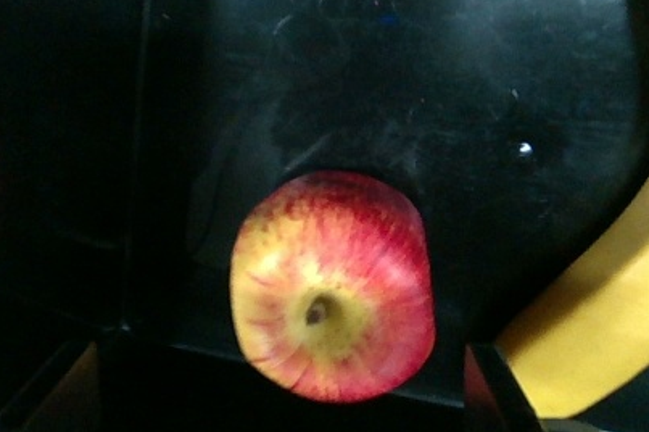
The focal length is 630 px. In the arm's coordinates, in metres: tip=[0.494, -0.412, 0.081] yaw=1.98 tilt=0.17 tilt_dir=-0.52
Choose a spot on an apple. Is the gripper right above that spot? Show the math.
Apple: at (332, 297)
Going straight down, the gripper lands at: (296, 336)
Gap right in the picture: about 0.011 m
Gap up in the picture: about 0.012 m
Picture right, in the arm's axes = (cos(yaw), sin(yaw)) = (cos(1.98), sin(1.98)) = (-0.398, 0.917)
Picture up, in the arm's axes = (-sin(yaw), cos(yaw)) = (-0.917, -0.398)
Move = gap right * picture right + gap up * picture up = 0.011 * (-0.398, 0.917) + 0.012 * (-0.917, -0.398) = (-0.015, 0.005) m
New position = tip + move = (0.494, -0.412) + (-0.015, 0.005) = (0.479, -0.407) m
Length of the move = sqrt((-0.015)^2 + 0.005^2) = 0.016 m
Lined up (within 0.02 m)? 0.016 < 0.02, so yes
